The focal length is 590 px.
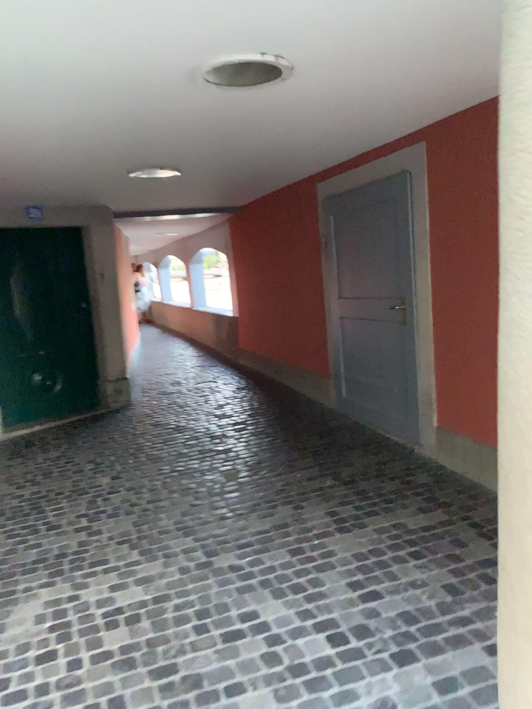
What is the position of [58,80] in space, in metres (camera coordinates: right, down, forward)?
(-0.77, -1.00, 2.20)

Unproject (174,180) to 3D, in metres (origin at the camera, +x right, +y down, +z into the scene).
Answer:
(-0.71, -1.32, 4.64)

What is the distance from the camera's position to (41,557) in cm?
302

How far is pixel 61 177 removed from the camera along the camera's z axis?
4.02 metres

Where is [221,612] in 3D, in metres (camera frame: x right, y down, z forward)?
(-0.18, 1.09, 2.43)

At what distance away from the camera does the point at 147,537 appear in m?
3.14

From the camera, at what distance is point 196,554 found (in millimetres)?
2928

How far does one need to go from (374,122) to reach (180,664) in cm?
286

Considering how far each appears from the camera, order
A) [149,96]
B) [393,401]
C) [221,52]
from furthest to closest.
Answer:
1. [393,401]
2. [149,96]
3. [221,52]

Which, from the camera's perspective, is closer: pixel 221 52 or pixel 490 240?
pixel 221 52

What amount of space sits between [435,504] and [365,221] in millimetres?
2179

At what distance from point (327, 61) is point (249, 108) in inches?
24.7

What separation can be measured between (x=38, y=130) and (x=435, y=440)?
119 inches

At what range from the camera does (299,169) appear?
473 centimetres

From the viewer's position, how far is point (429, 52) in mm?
2293

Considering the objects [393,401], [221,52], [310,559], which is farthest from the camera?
[393,401]

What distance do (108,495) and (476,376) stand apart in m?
2.38

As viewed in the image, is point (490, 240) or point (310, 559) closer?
point (310, 559)

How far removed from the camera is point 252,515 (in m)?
3.31

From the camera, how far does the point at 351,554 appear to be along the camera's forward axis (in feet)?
9.21

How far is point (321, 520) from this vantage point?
318 cm

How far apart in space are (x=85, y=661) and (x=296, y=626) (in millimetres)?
802

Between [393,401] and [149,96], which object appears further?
[393,401]
